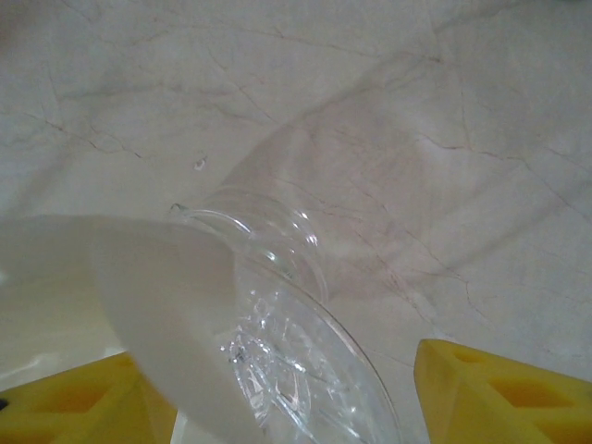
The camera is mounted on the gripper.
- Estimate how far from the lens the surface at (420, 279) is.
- That's 24 centimetres.
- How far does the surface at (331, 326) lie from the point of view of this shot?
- Approximately 25 centimetres.
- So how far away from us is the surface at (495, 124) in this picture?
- Maybe 23 centimetres.
